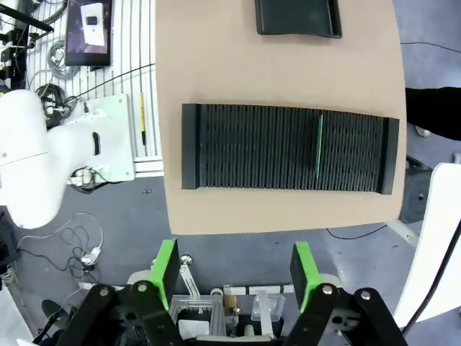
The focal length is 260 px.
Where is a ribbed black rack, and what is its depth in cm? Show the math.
Location: (250, 147)
Endpoints: (289, 189), (290, 107)
Apparent size = √((290 - 289)² + (189 - 107)²) = 82 px
Actual size ≈ 17.6 cm
Depth = focal length × actual size / apparent size = 260 × 17.6 / 82 = 55.8 cm
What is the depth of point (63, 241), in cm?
163.2
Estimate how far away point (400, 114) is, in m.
0.528
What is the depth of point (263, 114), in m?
0.522
